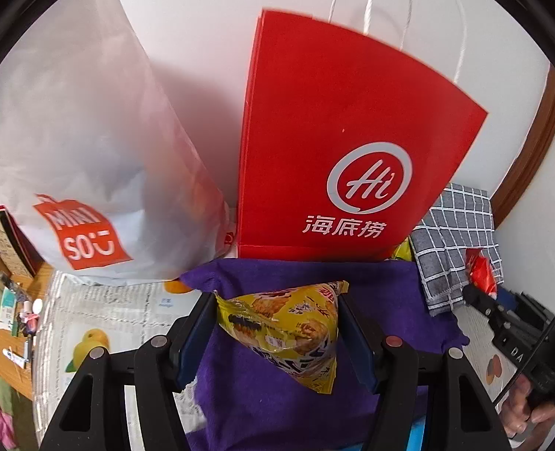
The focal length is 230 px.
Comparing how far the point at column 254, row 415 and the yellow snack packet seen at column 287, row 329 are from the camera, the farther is the point at column 254, row 415.
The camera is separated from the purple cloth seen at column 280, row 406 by 17.4 cm.
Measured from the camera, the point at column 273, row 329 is 8.0 cm away.
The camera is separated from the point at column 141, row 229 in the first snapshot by 15.5 cm.
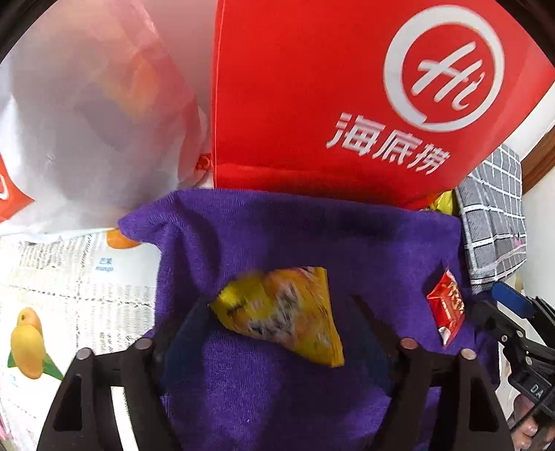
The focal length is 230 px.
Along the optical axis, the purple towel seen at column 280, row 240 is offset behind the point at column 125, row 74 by 9.2 cm.
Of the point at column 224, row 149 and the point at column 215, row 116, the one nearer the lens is the point at column 215, row 116.
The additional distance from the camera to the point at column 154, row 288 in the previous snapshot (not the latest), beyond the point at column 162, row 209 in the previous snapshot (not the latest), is 7.7 cm.
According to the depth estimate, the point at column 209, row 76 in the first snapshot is 21.4 cm from the camera.
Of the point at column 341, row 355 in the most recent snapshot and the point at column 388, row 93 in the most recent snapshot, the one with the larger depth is the point at column 341, row 355 in the most recent snapshot.
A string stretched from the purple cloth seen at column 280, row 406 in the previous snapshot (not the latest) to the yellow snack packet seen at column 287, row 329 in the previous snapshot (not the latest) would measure 17.0 cm.
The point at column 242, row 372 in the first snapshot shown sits 19.4 cm from the camera.
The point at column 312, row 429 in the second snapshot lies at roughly 10.9 cm from the camera.
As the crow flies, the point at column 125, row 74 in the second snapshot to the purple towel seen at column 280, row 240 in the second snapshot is 14.6 cm.
